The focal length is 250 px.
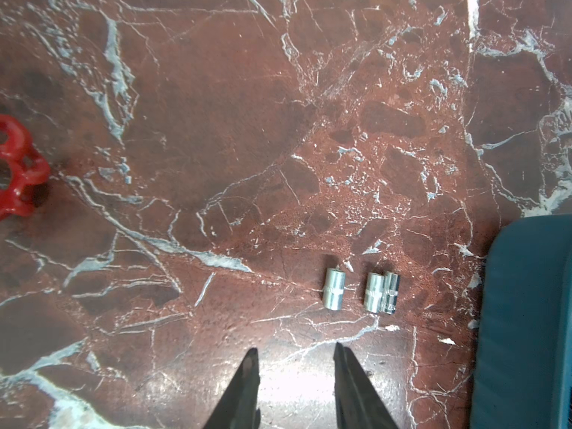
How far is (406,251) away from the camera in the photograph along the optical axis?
18.4 cm

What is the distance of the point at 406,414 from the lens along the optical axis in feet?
0.598

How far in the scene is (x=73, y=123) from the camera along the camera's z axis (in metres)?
0.150

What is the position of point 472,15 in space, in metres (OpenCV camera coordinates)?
(0.150, -0.150, 0.196)

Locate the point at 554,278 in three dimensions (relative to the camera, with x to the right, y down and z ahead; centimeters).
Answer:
(15.5, 3.5, 13.7)

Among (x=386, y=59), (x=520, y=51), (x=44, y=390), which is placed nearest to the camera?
(x=44, y=390)

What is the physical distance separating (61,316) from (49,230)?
4.6 centimetres

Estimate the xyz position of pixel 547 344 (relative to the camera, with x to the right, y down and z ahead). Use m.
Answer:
(0.151, 0.070, 0.137)

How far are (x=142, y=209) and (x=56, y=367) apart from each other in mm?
93

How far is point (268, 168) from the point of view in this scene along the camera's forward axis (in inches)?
6.62

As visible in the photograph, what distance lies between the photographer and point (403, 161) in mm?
185

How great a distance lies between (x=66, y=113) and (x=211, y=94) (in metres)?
0.080

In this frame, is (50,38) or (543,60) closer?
(50,38)

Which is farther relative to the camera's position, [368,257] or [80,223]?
[368,257]

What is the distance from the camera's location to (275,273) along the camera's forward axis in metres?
0.168

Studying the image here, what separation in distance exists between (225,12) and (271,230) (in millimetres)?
135

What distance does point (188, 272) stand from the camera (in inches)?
6.26

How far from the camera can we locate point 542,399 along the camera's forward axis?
13.7 cm

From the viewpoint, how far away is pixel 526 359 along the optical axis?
0.148 metres

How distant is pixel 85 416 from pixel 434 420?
234 mm

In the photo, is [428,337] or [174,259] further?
[428,337]

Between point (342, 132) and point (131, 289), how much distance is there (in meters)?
0.164

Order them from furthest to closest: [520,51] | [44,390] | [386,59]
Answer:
[520,51]
[386,59]
[44,390]
